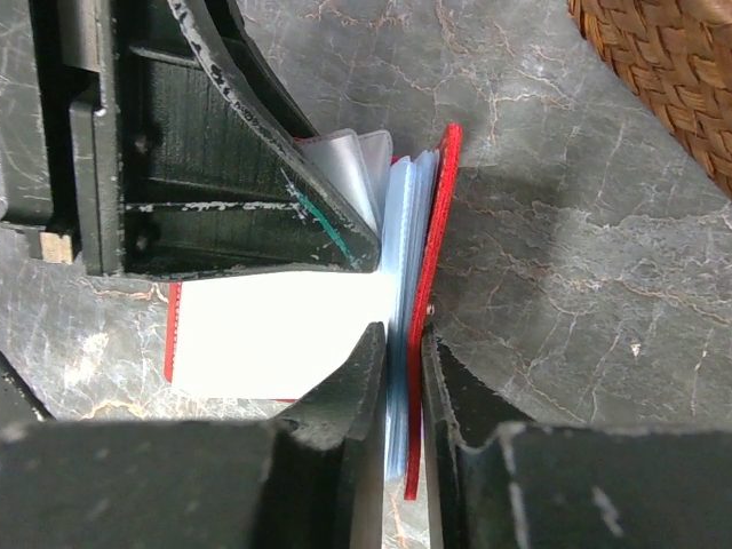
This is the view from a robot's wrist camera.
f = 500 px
The surface at <366, 448> vs the surface at <474, 90>: is the first one nearer the camera?
Yes.
Length of the straight line joining the surface at <169, 430> and the surface at <223, 157>?
11.8 cm.
What's the distance from my viewpoint to the surface at <109, 111>?
12.0 cm.
Please compute the straight-line distance between the surface at <363, 515> and the surface at <474, 90>.
16.2 cm.
Of the surface at <363, 515> and the surface at <223, 157>, which lies nearer to the camera?
The surface at <363, 515>.
Distance between the surface at <109, 111> and the surface at <366, 448> please
10.0 cm.
Could you estimate how far the surface at <262, 291> is from the camera?
17.5 cm.
